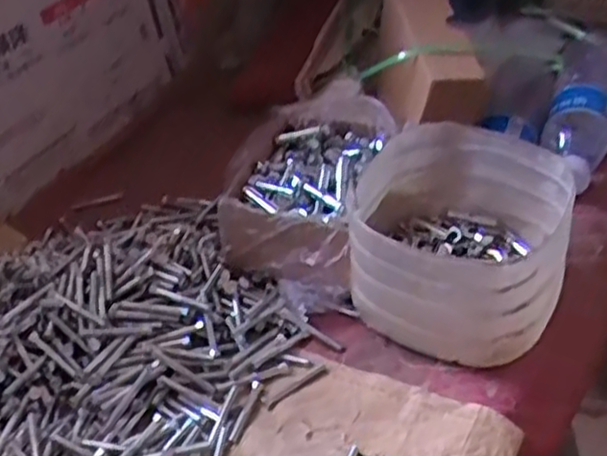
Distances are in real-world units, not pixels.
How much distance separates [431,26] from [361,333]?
29.9 cm

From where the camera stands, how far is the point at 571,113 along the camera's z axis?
680mm

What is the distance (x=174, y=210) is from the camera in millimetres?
731

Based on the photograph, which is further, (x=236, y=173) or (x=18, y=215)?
(x=18, y=215)

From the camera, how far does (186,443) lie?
0.527 m

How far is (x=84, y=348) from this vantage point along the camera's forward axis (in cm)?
57.6

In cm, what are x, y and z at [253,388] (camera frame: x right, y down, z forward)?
(-3.9, 12.5, 56.0)

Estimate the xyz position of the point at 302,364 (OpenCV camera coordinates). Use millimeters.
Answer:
(-1, 109, 576)

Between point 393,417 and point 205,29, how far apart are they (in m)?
0.601

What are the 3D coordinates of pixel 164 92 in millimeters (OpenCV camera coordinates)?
(-171, -166, 880)

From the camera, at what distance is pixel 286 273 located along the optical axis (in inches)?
23.91

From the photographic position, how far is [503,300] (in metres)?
0.487

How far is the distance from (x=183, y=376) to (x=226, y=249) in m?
0.120

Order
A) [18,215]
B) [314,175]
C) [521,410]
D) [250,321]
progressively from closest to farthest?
[521,410] → [250,321] → [314,175] → [18,215]

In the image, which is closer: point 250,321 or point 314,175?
point 250,321

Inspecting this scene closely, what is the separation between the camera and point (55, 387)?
566mm

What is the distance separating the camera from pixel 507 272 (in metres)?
0.466

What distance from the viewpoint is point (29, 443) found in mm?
518

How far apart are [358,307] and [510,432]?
0.476ft

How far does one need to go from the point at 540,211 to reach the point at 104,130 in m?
0.491

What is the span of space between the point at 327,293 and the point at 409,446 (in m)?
0.142

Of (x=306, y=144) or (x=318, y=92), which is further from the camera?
(x=318, y=92)

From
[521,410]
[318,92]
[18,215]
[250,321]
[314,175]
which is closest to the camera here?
[521,410]
